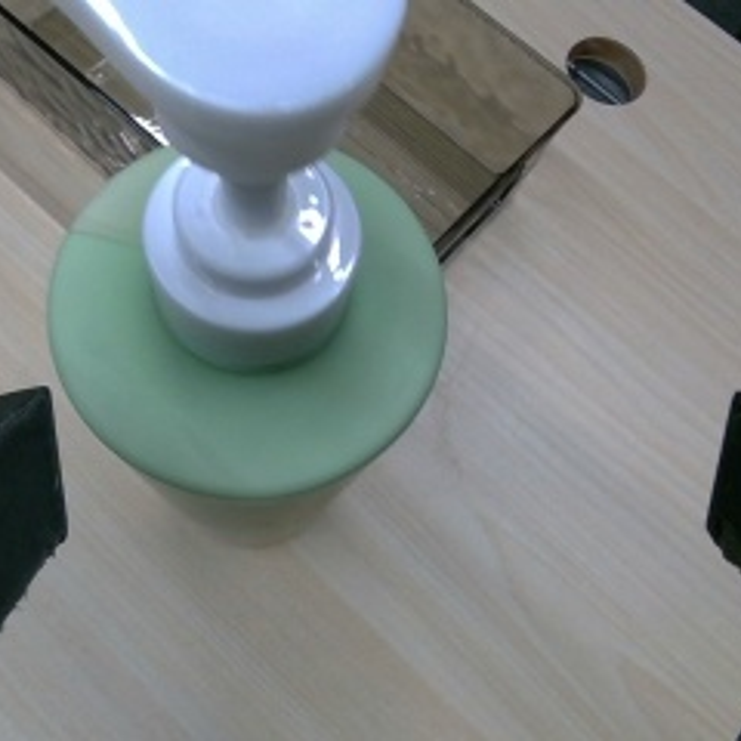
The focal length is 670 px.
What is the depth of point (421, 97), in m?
0.36
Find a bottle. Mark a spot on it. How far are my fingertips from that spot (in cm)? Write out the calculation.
Where the fingertips would meet: pixel (379, 409), depth ≈ 11.2 cm
Bottle: pixel (248, 288), depth ≈ 10.2 cm
Ahead = object depth - fingertip depth = 10.2 - 11.2 = -1.0 cm
Right of the fingertips ≈ -2.1 cm
Down from the fingertips ≈ -1.9 cm
Distance = √(ahead² + right² + down²) = √((-1.0)² + (-2.1)² + (-1.9)²) = 3.0 cm
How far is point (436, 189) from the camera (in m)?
0.36
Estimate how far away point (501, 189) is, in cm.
28.5
